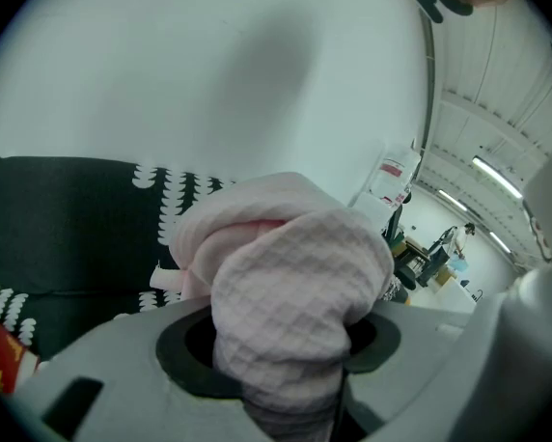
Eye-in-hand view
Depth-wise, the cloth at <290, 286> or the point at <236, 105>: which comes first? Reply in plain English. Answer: The cloth at <290, 286> is closer.
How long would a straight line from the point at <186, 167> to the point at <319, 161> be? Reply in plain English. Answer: I get 524 mm.
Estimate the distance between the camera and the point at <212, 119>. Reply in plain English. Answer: It's roughly 287 mm from the lens.
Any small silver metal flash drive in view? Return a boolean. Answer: false
